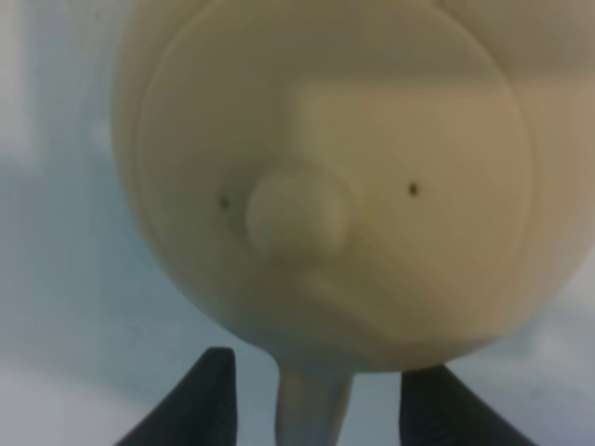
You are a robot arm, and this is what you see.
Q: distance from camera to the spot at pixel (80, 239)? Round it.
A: 7 inches
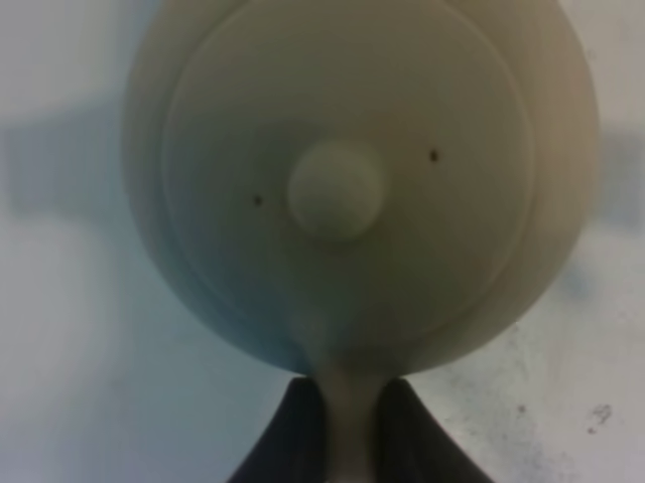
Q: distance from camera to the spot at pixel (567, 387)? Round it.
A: 8 inches
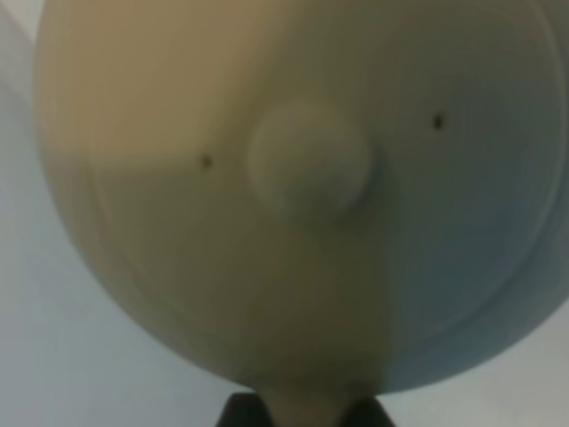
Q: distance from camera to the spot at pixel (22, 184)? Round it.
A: 15 inches
